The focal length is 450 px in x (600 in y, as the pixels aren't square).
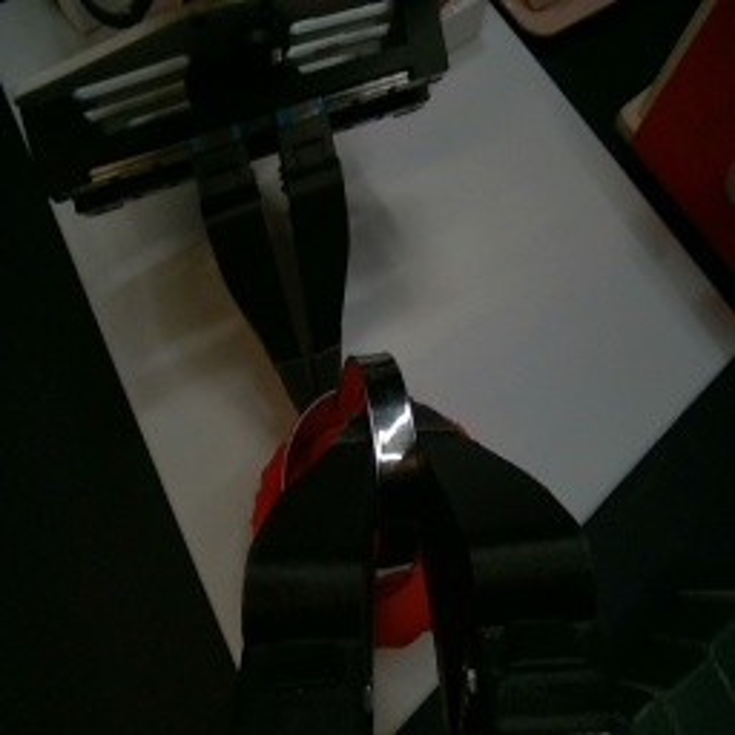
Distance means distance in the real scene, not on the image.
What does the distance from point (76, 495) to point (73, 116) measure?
11.7 cm

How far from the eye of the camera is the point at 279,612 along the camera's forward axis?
7.0 cm

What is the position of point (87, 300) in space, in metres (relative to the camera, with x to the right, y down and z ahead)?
(-0.138, -0.024, 0.219)

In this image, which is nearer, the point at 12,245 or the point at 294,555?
the point at 294,555

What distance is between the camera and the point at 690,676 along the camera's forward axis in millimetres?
156

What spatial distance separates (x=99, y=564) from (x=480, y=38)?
289 millimetres

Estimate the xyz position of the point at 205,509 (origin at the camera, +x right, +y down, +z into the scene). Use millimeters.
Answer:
(-70, 46, 190)

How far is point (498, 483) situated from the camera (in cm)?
8.9

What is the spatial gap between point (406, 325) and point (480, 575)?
15.4cm

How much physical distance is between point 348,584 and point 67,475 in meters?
0.18

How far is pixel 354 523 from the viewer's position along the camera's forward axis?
80mm

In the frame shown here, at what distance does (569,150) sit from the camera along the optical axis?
0.25 m

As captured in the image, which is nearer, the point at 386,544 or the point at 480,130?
the point at 386,544

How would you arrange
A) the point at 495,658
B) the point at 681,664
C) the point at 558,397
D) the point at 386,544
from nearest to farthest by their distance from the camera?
the point at 495,658 < the point at 386,544 < the point at 681,664 < the point at 558,397

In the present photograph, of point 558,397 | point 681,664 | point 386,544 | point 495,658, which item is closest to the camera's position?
point 495,658

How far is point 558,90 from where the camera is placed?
0.27m

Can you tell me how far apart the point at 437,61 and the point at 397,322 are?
0.09 m

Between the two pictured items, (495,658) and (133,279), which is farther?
(133,279)

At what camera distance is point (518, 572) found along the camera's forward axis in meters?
0.07

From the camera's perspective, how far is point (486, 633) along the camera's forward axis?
2.78 inches

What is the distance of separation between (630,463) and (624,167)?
0.423 ft

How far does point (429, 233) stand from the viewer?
0.771ft

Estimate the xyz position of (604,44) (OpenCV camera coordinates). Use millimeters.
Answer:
(146, -150, 278)
